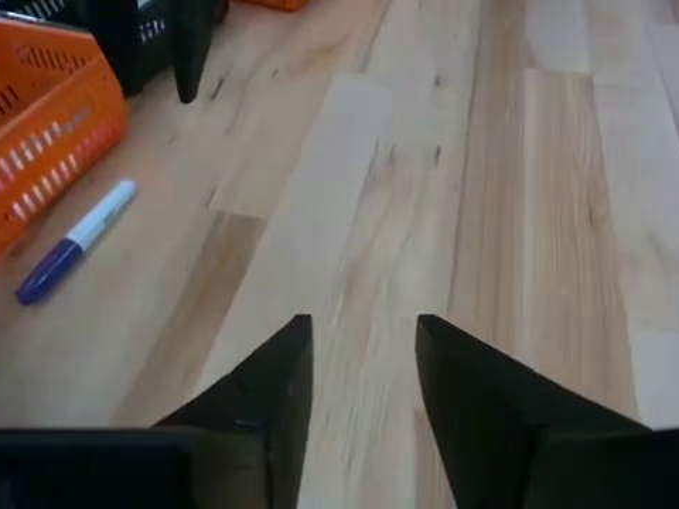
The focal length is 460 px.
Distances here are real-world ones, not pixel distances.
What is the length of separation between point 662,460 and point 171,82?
1.190 feet

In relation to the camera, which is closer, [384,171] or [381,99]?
[384,171]

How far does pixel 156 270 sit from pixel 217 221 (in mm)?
42

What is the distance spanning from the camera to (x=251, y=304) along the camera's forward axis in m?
0.22

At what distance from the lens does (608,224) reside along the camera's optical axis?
0.781ft

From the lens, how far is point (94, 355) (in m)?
0.20

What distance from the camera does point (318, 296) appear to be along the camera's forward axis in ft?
0.71

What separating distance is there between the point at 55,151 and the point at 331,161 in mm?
154

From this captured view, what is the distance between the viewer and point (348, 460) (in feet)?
0.56

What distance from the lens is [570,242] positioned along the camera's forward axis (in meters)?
0.23

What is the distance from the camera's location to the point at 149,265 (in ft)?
0.76

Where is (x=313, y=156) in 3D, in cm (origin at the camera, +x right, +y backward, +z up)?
(-1.6, -27.9, 6.0)

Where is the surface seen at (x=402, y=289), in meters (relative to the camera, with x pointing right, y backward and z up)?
(0.030, -0.218, -0.016)

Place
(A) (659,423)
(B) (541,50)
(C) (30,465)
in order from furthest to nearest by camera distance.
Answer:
(B) (541,50) → (A) (659,423) → (C) (30,465)

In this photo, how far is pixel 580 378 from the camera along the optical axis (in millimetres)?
188

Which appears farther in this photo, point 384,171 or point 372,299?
point 384,171
